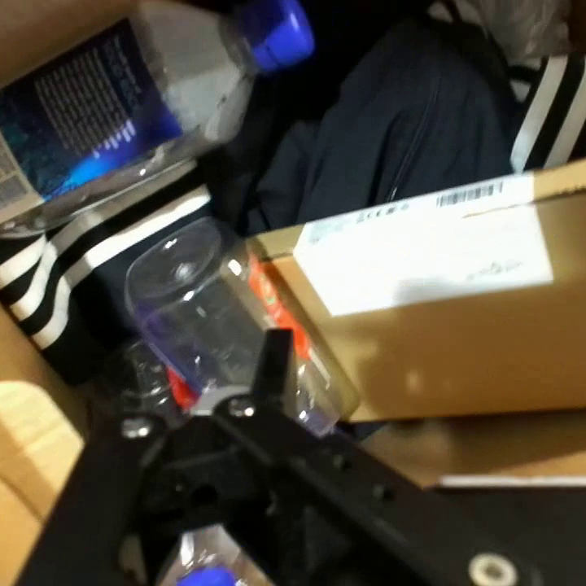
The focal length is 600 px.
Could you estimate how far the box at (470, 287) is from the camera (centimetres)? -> It's 30.8 centimetres away.
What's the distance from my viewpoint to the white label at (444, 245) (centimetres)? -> It's about 29.2 centimetres away.
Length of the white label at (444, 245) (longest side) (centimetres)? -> Probably 12.4 centimetres.
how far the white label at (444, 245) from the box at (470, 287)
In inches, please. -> Estimated: 1.2 inches.
